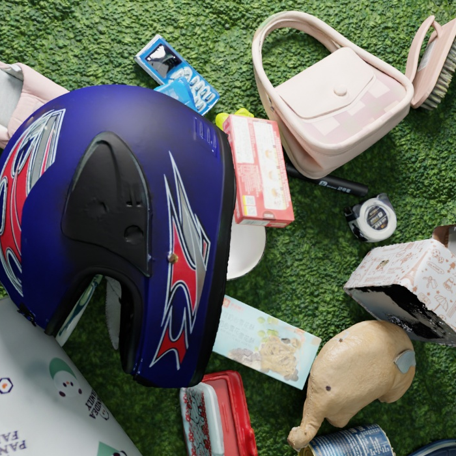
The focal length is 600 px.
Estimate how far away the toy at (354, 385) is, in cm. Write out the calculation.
Edges: (288, 433), (415, 367)
Real span: about 19.1 cm
Apparent span = sqrt((415 - 288)^2 + (433 - 367)^2) = 143 px
Depth = focal length * real span / apparent span = 600 * 19.1 / 143 = 80.1 cm
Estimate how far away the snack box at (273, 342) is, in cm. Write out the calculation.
Edges: (219, 323), (312, 363)
Real span: about 13.7 cm
Apparent span = sqrt((312 - 219)^2 + (363 - 323)^2) = 101 px
Depth = focal length * real span / apparent span = 600 * 13.7 / 101 = 81.4 cm
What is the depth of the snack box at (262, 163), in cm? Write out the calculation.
Edges: (249, 117), (265, 226)
Real span: about 14.6 cm
Apparent span = sqrt((265 - 249)^2 + (226 - 117)^2) = 110 px
Depth = focal length * real span / apparent span = 600 * 14.6 / 110 = 79.6 cm
